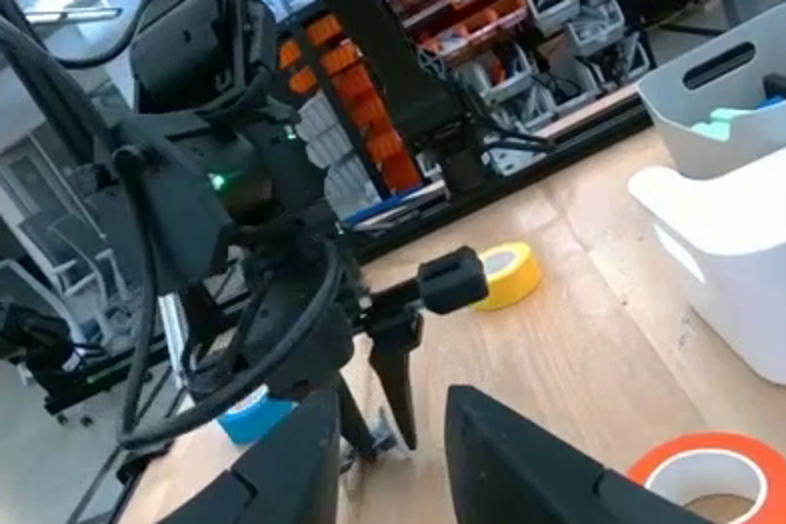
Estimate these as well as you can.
In the picture, does the path from the orange tape to the yellow roll go down or up? -> Up
To get to the yellow roll in this view, which way must the orange tape slide, left or right? -> Left
The yellow roll is fixed. To meet it, should the orange tape go farther from the camera or closer to the camera? Reply with one of those two words. -> Farther
